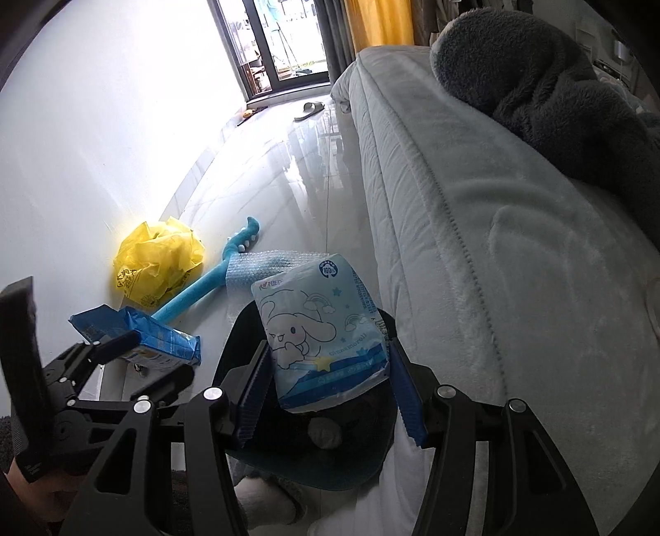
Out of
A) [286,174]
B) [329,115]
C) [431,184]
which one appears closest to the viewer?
[431,184]

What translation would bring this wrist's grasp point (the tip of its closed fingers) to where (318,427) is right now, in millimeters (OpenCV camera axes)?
(-24, 256, 306)

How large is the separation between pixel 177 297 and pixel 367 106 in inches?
28.40

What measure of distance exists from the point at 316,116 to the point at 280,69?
894mm

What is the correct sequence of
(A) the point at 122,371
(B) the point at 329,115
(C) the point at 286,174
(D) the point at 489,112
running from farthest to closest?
(B) the point at 329,115, (C) the point at 286,174, (A) the point at 122,371, (D) the point at 489,112

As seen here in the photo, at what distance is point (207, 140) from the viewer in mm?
1212

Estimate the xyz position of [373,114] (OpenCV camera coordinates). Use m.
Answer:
(0.077, -0.287, 0.375)

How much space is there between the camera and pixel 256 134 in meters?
1.340

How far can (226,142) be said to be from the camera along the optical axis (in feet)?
4.618

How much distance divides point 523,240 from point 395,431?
190 millimetres

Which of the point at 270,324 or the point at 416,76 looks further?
the point at 416,76

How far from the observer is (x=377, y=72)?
0.416 meters

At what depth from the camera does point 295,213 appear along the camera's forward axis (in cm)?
84.5

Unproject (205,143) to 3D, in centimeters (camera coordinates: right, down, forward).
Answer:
(-72.5, -78.2, 119.5)

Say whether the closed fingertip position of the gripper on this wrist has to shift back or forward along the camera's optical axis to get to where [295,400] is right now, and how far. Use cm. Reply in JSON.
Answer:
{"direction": "back", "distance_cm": 3.3}

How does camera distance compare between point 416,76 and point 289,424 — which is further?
point 289,424

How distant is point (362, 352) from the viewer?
0.356ft

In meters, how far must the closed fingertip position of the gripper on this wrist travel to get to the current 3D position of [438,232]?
0.106

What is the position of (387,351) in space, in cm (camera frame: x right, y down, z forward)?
(2.6, 3.3, 10.9)

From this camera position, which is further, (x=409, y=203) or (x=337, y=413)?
(x=337, y=413)

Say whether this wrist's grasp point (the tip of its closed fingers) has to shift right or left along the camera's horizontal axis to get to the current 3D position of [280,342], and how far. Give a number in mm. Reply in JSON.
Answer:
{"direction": "left", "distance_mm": 24}

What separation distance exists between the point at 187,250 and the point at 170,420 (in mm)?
782

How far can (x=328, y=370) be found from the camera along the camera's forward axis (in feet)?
0.340

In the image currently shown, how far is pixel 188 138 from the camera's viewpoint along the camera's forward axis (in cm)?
104.2

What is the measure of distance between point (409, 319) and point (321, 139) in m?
1.168

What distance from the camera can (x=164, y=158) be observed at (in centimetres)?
89.3

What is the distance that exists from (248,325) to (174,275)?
55.4 cm
